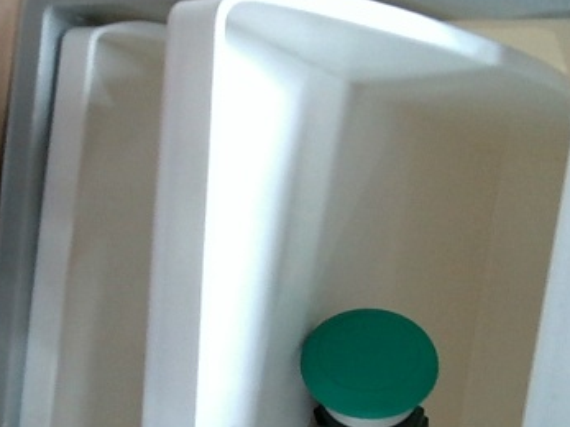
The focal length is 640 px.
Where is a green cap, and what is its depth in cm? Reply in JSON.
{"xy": [367, 360], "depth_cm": 19.0}
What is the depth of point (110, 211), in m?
0.188
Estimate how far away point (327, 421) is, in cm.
19.1
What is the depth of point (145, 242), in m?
0.200
